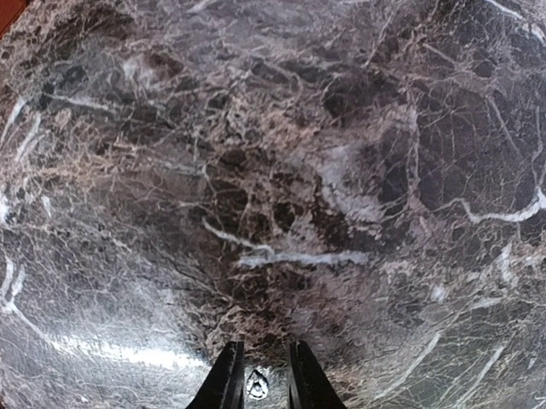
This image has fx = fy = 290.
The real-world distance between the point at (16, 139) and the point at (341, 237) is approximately 14 cm.
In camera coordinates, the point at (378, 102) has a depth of 10 cm.
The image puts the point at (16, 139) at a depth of 10 cm.
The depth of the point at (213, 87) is 10 cm.
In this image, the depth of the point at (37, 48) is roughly 9 cm.
